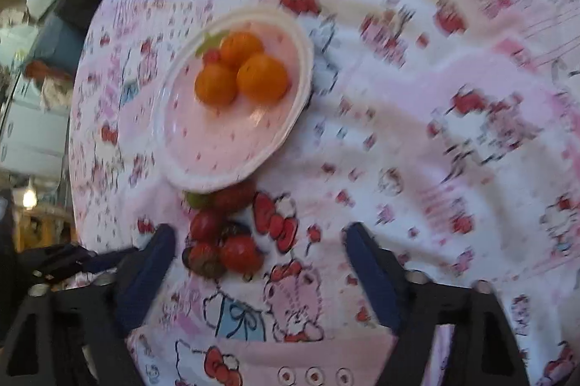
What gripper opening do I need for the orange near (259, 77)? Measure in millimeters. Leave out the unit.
45
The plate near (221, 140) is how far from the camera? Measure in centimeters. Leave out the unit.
25.0
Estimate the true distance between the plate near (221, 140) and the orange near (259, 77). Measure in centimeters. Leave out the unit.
7.8
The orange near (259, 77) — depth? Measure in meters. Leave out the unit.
0.199
